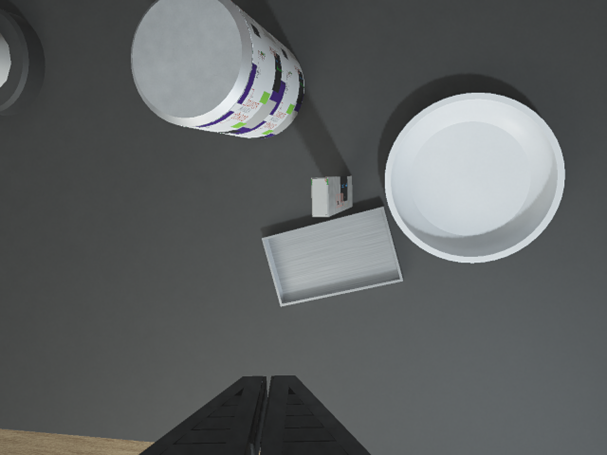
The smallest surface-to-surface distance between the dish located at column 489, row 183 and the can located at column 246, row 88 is 76 mm.
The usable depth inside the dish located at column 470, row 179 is 16 mm.
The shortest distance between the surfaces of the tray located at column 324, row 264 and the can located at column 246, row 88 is 73 mm.
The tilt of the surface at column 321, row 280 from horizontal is 0°.
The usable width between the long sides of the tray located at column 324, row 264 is 52 mm.
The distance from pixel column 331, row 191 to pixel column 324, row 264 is 95 mm.
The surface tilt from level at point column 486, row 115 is 33°.
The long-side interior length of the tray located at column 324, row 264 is 93 mm.
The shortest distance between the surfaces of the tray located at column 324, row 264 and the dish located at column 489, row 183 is 7 mm.
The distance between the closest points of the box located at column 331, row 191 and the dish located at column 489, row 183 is 26 mm.
